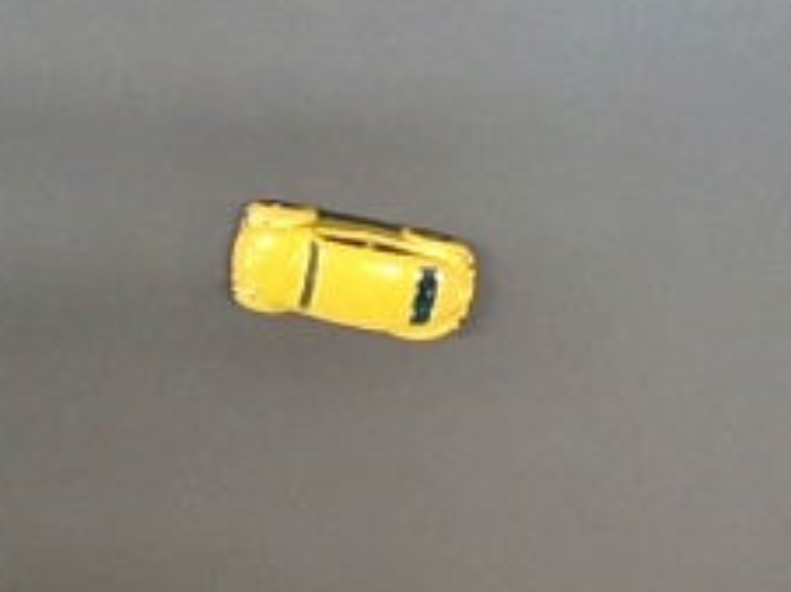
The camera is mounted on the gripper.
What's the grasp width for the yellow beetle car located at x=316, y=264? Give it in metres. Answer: 0.045
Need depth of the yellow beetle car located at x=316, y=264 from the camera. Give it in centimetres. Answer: 57.4
